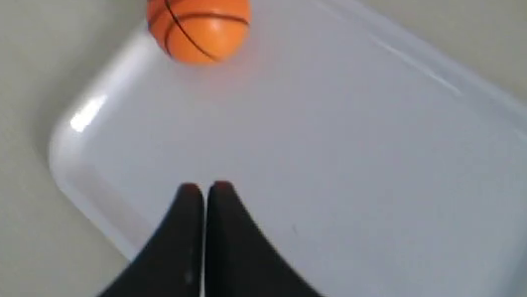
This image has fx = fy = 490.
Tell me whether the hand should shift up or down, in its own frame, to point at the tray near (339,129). Down
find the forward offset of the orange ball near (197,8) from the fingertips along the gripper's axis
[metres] Approx. 0.149 m
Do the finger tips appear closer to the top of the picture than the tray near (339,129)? No
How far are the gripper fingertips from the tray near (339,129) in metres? Approx. 0.176 m
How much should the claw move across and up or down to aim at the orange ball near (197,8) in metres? Left by 0.003 m; up by 0.023 m
